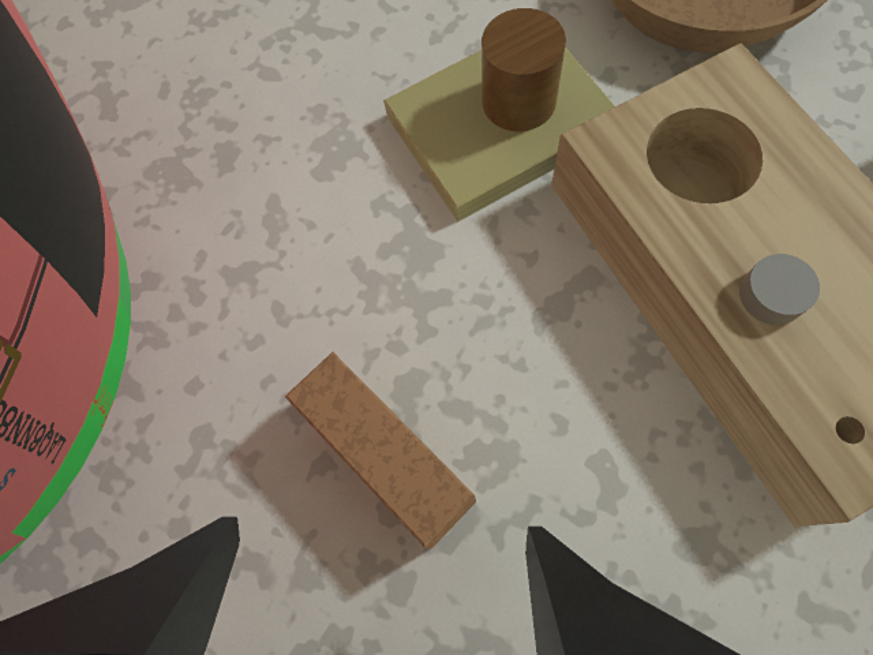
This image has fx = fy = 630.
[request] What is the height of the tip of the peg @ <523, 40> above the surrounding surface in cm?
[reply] ~2.8 centimeters.
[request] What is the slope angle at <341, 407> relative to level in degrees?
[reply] ~0 degrees.
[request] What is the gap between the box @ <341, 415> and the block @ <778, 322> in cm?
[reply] ~7.7 centimeters.
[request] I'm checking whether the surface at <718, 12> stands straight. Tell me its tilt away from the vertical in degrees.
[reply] ~90 degrees.
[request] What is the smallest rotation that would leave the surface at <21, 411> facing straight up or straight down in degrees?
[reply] ~77 degrees.
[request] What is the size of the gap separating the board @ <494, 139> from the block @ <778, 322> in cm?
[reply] ~0.5 centimeters.
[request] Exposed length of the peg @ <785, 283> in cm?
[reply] ~0.8 centimeters.
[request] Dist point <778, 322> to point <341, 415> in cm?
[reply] ~12.1 centimeters.
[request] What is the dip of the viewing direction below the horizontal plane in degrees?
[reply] ~70 degrees.
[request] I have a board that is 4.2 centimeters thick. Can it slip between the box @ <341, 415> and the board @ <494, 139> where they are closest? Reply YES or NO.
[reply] YES.
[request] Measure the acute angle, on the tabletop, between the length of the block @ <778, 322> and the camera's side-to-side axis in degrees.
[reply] ~62 degrees.
